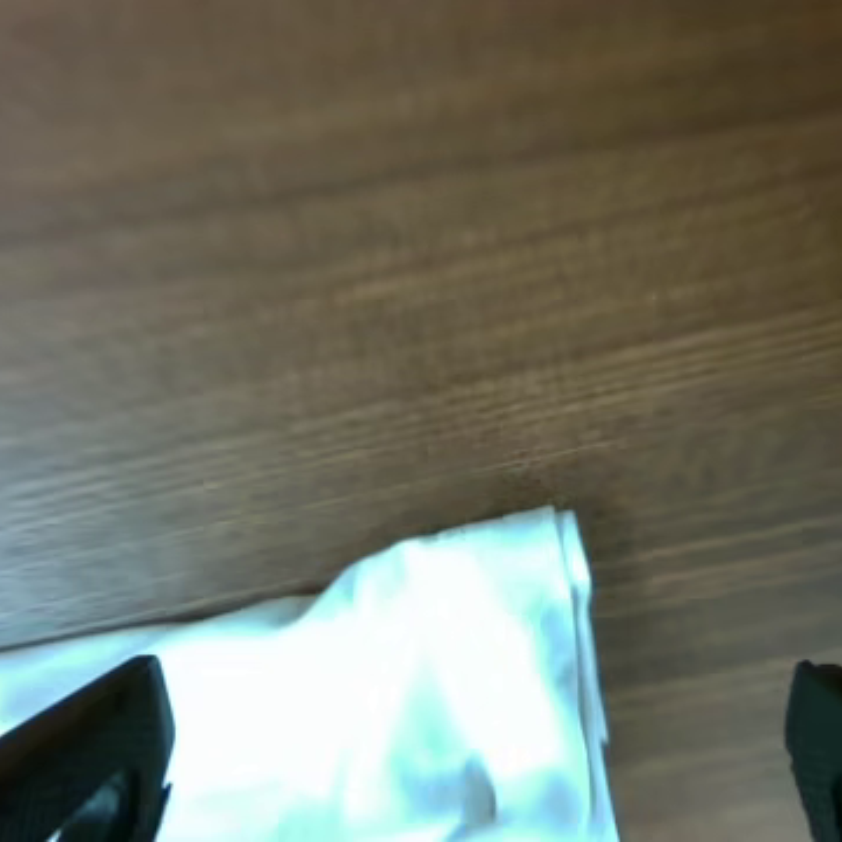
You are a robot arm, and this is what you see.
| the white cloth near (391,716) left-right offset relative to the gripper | left: 2.2 centimetres |
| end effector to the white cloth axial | 4.8 centimetres |
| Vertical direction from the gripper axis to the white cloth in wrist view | down |
